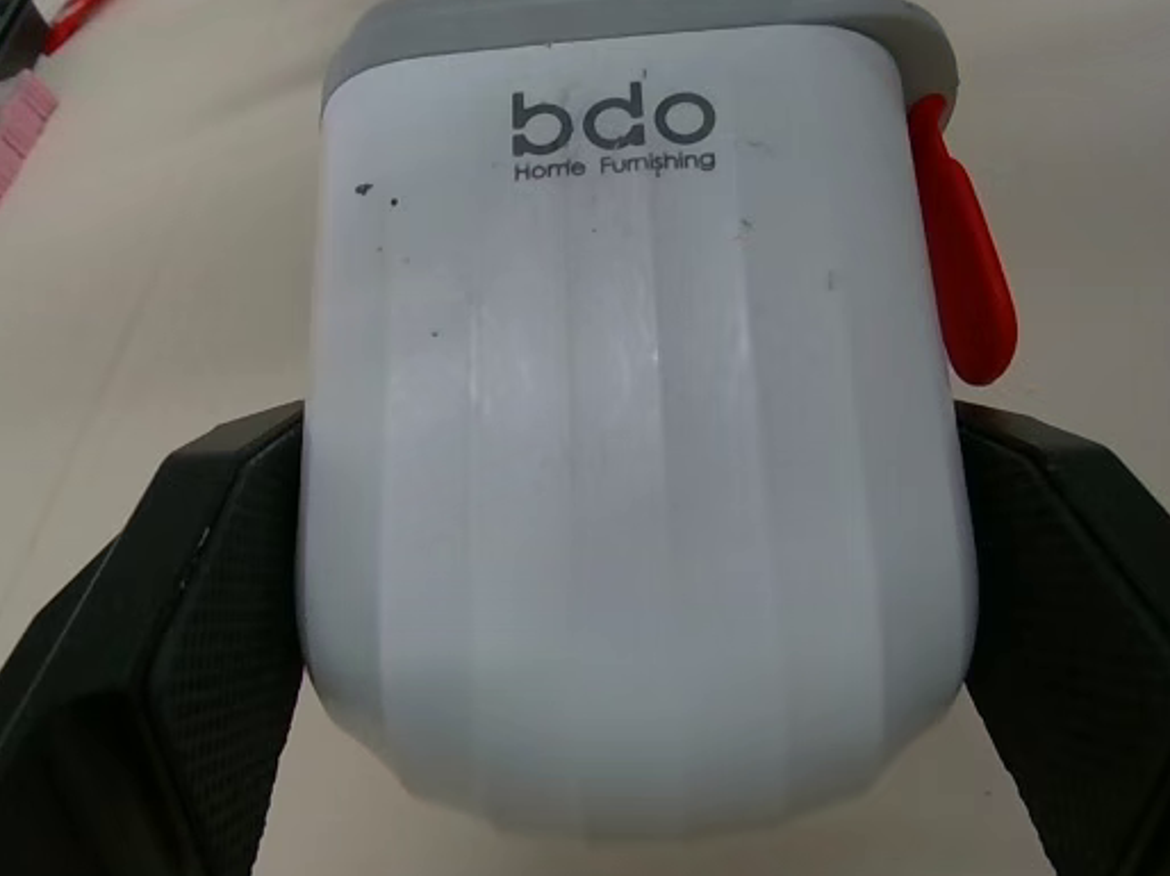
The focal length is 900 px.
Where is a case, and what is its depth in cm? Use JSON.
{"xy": [629, 399], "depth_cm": 7.6}
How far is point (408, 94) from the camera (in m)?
0.09
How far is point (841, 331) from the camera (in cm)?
7.7
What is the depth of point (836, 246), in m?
0.08
